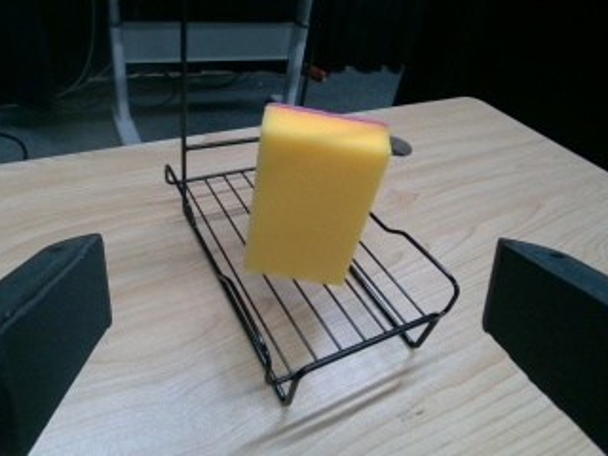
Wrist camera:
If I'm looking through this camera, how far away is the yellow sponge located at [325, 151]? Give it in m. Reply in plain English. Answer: Measured from the camera, the yellow sponge located at [325, 151] is 0.215 m away.
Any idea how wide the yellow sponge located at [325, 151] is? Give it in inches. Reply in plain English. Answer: Edge to edge, the yellow sponge located at [325, 151] spans 2.6 in.
